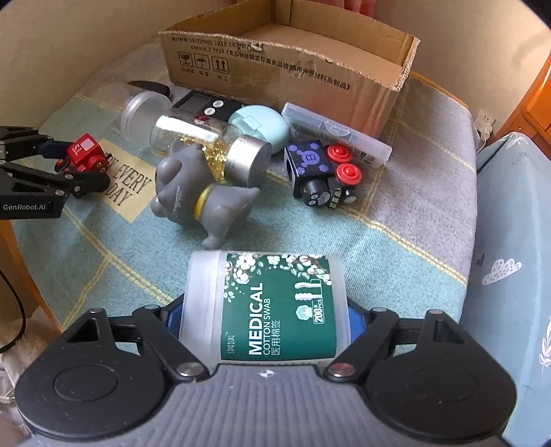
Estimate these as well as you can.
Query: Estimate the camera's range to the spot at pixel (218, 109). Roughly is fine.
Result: 23 centimeters
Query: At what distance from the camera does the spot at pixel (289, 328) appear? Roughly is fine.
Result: 10 centimeters
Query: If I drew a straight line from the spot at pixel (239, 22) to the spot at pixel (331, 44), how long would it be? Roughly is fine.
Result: 15 centimeters
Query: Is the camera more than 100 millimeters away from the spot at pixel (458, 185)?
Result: yes
